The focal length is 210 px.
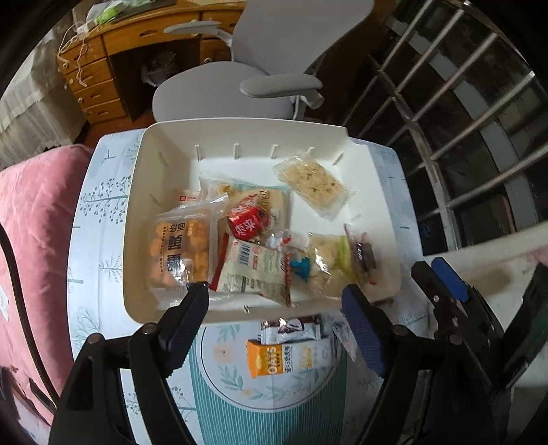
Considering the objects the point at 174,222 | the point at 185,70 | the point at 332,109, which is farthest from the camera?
the point at 185,70

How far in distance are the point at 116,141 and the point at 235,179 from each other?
0.267 metres

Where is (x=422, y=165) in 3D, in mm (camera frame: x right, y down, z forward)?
(353, -158, 392)

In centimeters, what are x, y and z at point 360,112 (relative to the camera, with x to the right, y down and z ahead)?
(30.6, -42.1, 61.3)

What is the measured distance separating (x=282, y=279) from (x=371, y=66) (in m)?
0.731

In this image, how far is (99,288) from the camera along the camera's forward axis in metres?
0.230

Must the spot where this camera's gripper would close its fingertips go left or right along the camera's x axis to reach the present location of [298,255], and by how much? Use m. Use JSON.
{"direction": "right", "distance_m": 0.033}

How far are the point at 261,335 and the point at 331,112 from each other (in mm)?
912

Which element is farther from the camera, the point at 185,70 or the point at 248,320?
the point at 185,70

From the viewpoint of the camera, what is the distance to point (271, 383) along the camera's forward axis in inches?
9.63

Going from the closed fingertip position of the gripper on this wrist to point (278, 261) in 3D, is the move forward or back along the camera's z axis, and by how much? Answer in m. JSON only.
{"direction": "forward", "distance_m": 0.105}

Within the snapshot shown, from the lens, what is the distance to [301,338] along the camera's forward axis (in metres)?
0.259

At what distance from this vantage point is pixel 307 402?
243mm

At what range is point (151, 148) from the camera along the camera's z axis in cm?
23.5

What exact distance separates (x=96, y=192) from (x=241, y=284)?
30.5 cm

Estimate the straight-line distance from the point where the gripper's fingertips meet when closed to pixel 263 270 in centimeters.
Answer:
9.0

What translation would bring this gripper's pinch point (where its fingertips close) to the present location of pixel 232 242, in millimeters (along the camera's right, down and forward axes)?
(-44, -24, 95)

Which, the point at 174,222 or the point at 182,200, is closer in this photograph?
the point at 174,222

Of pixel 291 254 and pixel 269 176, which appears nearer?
pixel 291 254

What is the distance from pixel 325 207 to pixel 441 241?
0.295 m

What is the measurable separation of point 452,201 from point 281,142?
1.205ft

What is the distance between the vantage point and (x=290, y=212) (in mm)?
320

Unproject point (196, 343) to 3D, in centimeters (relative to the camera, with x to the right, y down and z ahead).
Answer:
(-10.4, 15.0, 24.4)

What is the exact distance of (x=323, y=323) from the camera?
283 millimetres

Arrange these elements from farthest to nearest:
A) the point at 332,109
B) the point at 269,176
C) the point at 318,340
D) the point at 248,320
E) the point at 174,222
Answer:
1. the point at 332,109
2. the point at 269,176
3. the point at 318,340
4. the point at 174,222
5. the point at 248,320

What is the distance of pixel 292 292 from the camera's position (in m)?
0.277

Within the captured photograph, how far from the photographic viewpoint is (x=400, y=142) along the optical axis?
17.86 inches
